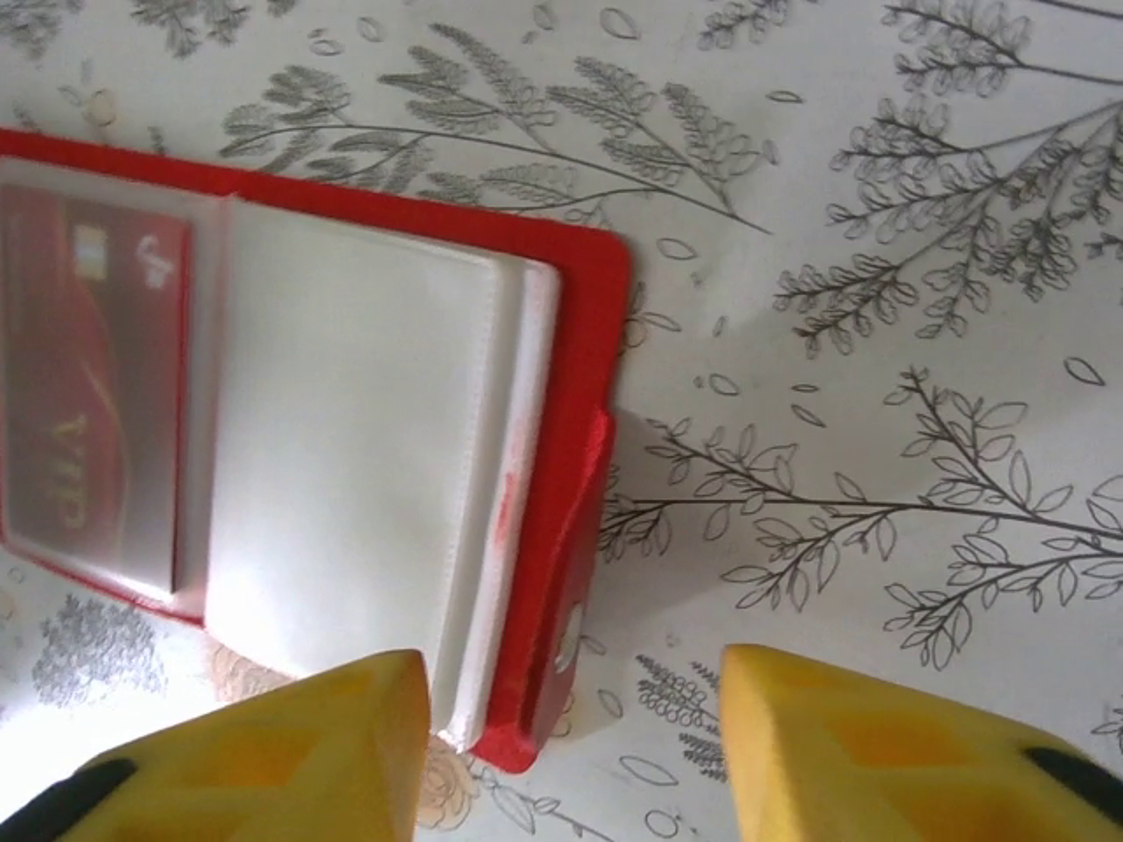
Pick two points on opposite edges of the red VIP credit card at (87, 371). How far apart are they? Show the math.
Physical span ~ 8.9 cm
Edges: (79, 573), (95, 201)
Span in pixels = sqrt((95 - 79)**2 + (573 - 201)**2) = 372 px
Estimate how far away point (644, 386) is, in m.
0.118
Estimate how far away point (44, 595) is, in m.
0.189
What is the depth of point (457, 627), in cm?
13.5
